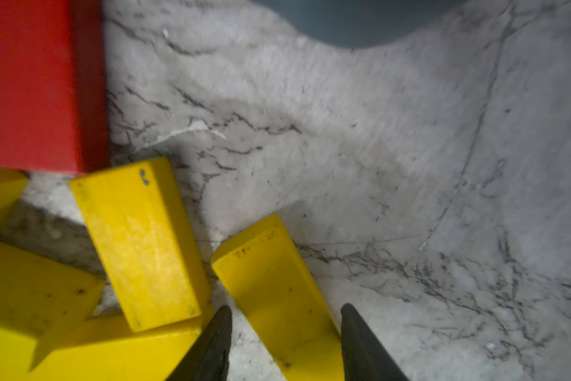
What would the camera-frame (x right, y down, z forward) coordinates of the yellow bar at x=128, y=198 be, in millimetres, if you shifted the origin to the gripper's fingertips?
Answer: (-56, -49, -18)
